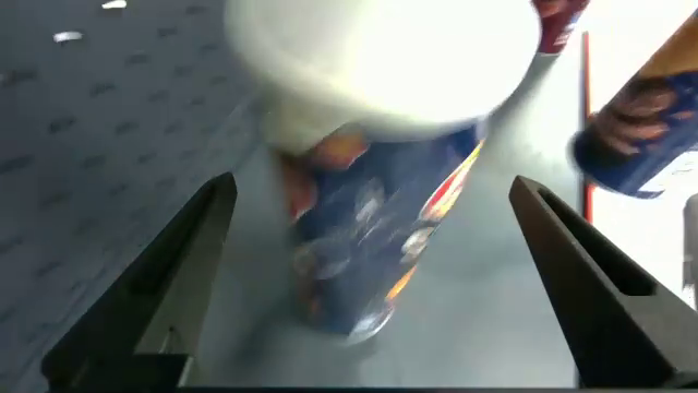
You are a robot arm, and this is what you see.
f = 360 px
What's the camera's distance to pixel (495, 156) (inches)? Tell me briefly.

From the lens, pixel (495, 156) is about 12.2 inches away.

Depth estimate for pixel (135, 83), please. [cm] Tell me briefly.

The range from the camera to pixel (135, 83) is 18.1 centimeters.

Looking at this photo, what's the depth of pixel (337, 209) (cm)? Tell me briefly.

From the viewpoint of this photo, pixel (337, 209) is 10.6 centimeters away.

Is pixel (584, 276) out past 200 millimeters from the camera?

No

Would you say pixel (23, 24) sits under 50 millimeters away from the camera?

No

